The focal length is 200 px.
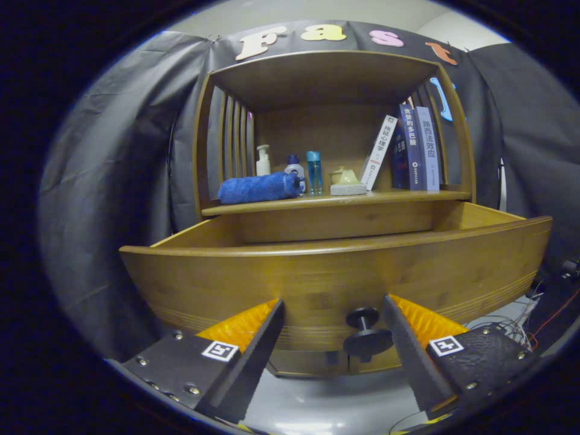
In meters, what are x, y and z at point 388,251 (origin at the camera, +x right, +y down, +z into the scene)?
(0.069, 0.028, 0.126)

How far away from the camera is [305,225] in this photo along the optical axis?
1.458 feet

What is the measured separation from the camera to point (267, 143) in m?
0.654

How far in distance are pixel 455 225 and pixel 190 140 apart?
3.019ft

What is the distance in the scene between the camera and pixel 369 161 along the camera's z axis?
1.508 ft

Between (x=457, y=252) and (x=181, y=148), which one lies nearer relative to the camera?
(x=457, y=252)

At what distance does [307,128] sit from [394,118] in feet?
0.989

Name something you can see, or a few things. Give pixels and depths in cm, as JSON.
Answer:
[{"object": "curved brown wooden drawer", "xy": [334, 272], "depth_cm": 13.6}, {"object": "rolled blue towel", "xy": [258, 188], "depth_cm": 38.8}]

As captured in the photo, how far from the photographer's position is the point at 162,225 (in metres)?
0.656

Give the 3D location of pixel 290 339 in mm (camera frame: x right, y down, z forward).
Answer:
(-7, 133, 157)

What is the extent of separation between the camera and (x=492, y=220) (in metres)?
0.178

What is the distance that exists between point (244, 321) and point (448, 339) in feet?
0.386

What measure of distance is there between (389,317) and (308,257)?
7.9 cm

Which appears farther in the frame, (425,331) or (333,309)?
(333,309)

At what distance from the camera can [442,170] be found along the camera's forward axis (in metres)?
0.354

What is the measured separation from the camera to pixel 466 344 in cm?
4.0

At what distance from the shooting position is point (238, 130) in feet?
1.688

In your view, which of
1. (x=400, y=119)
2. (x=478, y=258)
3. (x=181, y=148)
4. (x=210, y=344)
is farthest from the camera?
(x=181, y=148)
